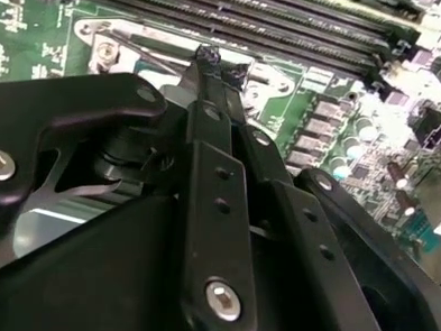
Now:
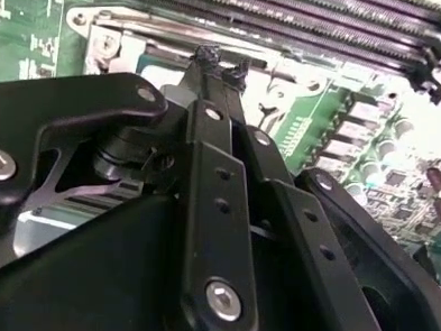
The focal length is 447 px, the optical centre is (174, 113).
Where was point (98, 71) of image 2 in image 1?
[99, 73]
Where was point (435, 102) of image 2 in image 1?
[383, 99]
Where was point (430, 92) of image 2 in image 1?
[379, 91]
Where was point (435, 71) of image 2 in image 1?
[382, 72]
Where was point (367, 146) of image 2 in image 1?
[333, 142]
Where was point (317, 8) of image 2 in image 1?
[283, 21]
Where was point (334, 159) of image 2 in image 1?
[305, 154]
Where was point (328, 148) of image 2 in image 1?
[298, 143]
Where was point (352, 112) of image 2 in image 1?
[318, 110]
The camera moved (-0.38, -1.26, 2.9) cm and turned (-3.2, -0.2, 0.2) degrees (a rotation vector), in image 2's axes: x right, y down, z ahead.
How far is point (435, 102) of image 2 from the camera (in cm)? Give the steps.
In image 1: (383, 99)
Lens distortion: small
Without the rotation = (383, 99) rotated by (3.2, 0.2, -0.2) degrees = (386, 73)
Shift in x = 386 − 435 = -49 px
Pixels from centre = 386 − 174 = 212 px
Depth = (focal length × move right − pixels from centre × move ahead) ÷ shift = (447 × (-0.38) − 212 × 2.9) ÷ (-49) = (-169.86 − 614.8) ÷ (-49) = -784.66 ÷ (-49) = 16.0 cm
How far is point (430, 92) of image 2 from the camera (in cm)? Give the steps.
In image 1: (379, 91)
Lens distortion: small
Without the rotation = (379, 91) rotated by (3.2, 0.2, -0.2) degrees = (382, 65)
Shift in x = 382 − 430 = -48 px
Pixels from centre = 382 − 174 = 208 px
Depth = (focal length × move right − pixels from centre × move ahead) ÷ shift = (447 × (-0.38) − 208 × 2.9) ÷ (-48) = (-169.86 − 603.2) ÷ (-48) = -773.06 ÷ (-48) = 16.1 cm
